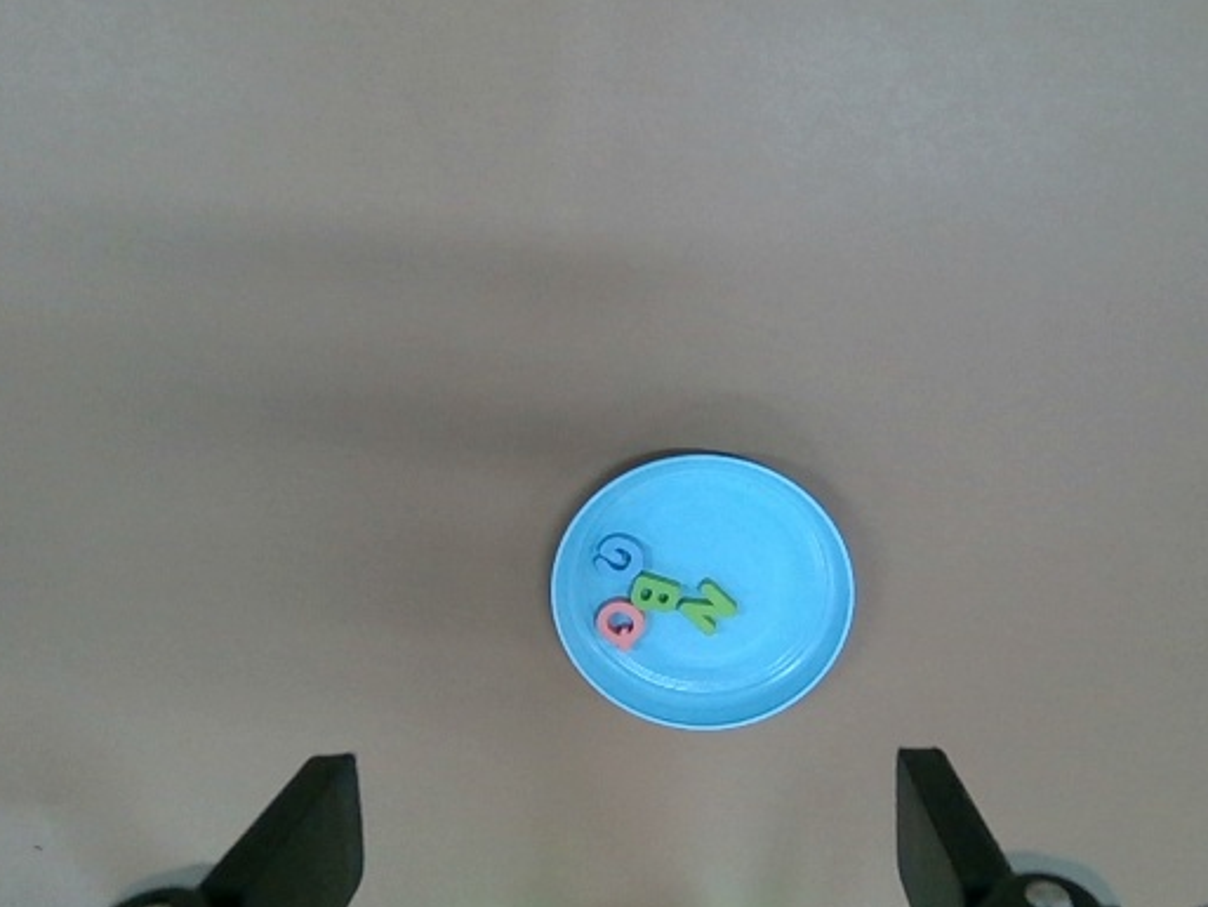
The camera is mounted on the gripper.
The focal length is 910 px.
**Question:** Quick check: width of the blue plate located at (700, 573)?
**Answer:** 19.7 cm

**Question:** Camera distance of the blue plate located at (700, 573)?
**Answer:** 61.2 cm

